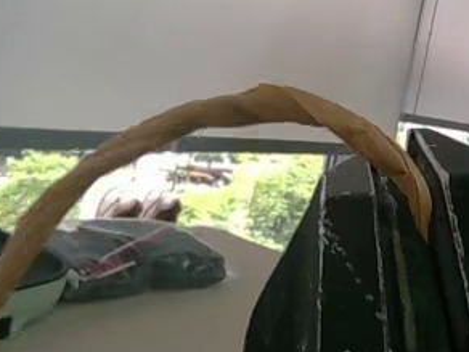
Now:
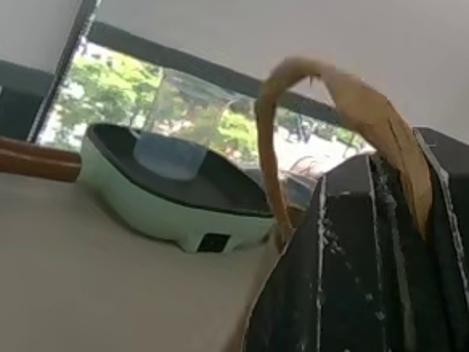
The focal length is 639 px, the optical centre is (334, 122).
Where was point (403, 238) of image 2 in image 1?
on the gripper
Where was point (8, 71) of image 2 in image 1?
out of view
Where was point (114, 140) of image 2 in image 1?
out of view
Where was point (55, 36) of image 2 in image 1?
out of view
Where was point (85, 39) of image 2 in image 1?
out of view
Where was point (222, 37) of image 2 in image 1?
out of view
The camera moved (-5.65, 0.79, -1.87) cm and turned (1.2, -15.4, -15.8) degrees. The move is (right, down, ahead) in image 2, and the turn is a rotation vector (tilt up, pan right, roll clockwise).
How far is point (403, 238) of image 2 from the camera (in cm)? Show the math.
Same point in image 1: it moves with the camera, so can't triangulate
Depth by eye ≈ 6.9 cm
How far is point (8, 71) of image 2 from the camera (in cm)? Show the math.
Same point in image 1: out of view, so can't triangulate
Depth by eye ≈ 73.1 cm
